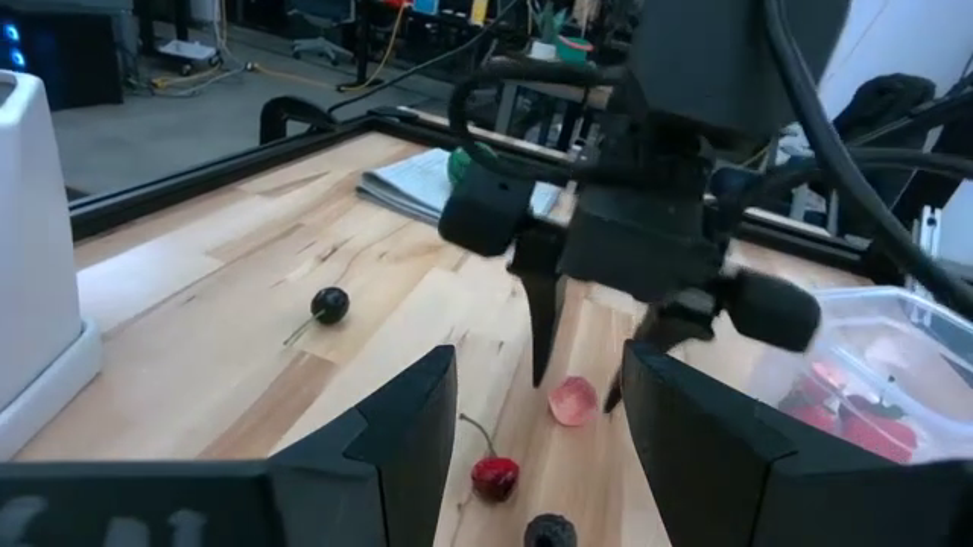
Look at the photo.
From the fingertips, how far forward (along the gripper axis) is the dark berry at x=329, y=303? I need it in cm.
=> 20.2cm
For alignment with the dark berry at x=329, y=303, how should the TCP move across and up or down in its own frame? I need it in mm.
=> left: 118mm, down: 71mm
